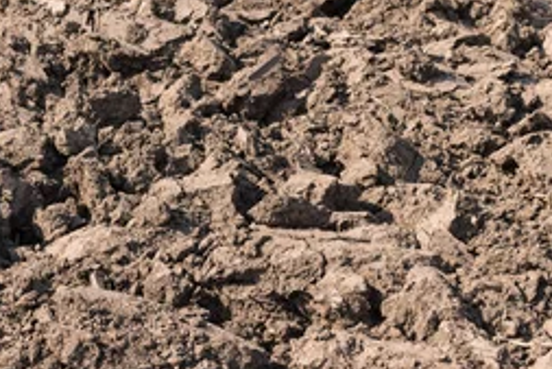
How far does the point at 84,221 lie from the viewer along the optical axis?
3.60m

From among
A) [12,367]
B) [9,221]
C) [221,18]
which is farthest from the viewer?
[221,18]

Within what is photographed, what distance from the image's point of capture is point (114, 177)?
3.76 metres

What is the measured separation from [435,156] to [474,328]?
849 mm

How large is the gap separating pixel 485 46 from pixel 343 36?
1.52ft

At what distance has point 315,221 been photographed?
3.57 m

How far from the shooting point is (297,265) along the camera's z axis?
337 cm

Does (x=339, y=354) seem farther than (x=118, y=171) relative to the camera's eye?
No

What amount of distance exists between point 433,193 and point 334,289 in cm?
57

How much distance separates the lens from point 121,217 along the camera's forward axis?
3.58 meters

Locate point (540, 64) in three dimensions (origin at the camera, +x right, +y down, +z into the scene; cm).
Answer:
(84, -38, 444)

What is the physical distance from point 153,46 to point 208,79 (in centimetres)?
23

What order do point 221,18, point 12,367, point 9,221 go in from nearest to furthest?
point 12,367 → point 9,221 → point 221,18

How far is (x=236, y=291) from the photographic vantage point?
3322mm

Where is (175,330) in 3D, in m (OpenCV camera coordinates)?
(-0.23, 0.33, 3.13)

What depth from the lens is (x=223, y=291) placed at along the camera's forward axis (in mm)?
3327

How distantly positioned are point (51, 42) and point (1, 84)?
304mm

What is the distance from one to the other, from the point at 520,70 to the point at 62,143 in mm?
1470

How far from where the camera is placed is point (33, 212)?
11.9 feet

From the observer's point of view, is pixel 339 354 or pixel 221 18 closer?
pixel 339 354

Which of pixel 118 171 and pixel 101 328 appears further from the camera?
pixel 118 171

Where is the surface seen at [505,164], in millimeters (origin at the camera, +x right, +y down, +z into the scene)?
(651, -55, 3927)

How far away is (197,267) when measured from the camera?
338 centimetres
